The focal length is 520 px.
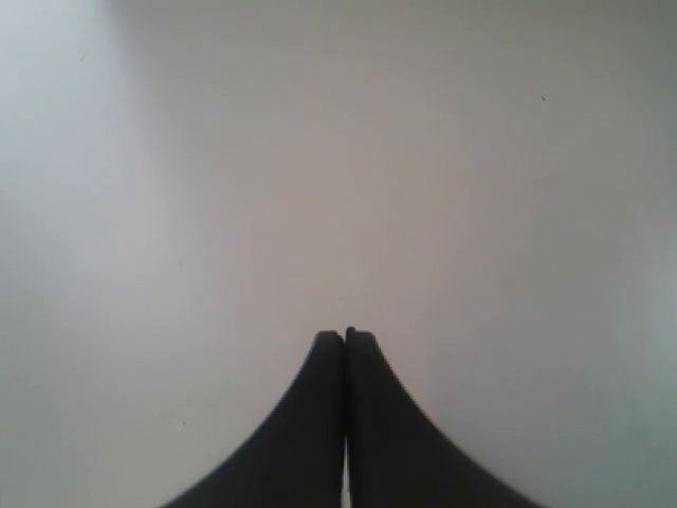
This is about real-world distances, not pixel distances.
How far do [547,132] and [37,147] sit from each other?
0.34 metres

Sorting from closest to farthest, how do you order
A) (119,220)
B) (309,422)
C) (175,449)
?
(309,422) → (175,449) → (119,220)

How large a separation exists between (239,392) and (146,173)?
0.17 m

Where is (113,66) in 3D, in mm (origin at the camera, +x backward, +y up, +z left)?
(-425, 133, 180)

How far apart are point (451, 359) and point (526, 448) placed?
0.154 ft

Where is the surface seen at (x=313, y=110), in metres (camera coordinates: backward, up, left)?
(-0.381, 0.088, 0.017)

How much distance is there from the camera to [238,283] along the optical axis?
0.28 meters

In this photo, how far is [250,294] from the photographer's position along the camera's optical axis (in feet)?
0.88

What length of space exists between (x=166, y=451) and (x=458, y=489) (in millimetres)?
190

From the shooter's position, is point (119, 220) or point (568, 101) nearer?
point (119, 220)

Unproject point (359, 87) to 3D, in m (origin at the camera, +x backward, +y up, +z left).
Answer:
(-0.400, 0.110, -0.017)

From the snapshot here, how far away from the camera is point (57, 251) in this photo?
29.3cm

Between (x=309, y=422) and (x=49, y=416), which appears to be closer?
(x=309, y=422)

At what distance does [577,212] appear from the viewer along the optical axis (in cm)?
30.2

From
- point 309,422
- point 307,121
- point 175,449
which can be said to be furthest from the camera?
point 307,121

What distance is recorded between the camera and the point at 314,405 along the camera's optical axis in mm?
84

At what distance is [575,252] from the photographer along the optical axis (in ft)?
0.93

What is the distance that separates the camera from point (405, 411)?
8.3cm

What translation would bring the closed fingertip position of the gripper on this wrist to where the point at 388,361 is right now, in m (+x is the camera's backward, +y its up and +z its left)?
(-0.123, -0.029, -0.023)

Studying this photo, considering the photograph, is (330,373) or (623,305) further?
(623,305)

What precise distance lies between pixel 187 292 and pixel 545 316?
0.18 meters

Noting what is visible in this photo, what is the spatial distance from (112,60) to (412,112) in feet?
0.82

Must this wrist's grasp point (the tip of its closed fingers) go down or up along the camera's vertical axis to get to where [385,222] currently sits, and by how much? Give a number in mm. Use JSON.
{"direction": "up", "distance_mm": 36}

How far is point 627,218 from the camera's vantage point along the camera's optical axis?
0.30m

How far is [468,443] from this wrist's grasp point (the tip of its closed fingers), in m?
0.12

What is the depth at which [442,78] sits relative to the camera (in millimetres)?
406

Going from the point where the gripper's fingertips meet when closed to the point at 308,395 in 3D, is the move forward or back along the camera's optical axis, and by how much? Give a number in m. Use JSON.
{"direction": "back", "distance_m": 0.032}
